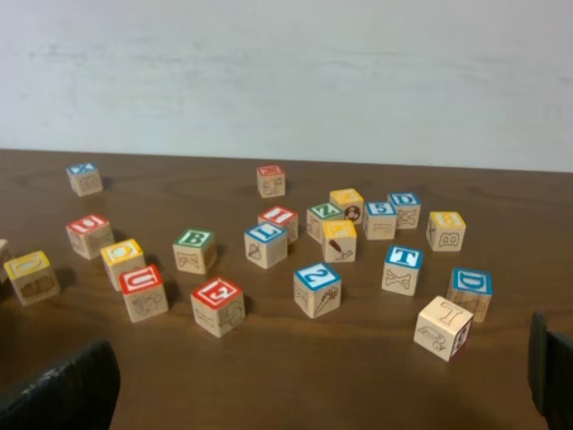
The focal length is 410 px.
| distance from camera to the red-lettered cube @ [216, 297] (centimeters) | 31.4 |
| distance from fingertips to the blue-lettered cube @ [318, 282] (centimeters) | 23.6 |
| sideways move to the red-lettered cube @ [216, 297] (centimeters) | left by 7.9 |
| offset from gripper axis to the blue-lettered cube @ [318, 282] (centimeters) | left by 0.2 and down by 10.8 |
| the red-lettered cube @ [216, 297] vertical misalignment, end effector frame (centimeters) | down by 10.9 |
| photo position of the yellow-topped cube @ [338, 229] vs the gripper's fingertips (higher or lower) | higher |
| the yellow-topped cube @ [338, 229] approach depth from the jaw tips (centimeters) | 29.0 |
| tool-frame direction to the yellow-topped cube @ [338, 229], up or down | down |
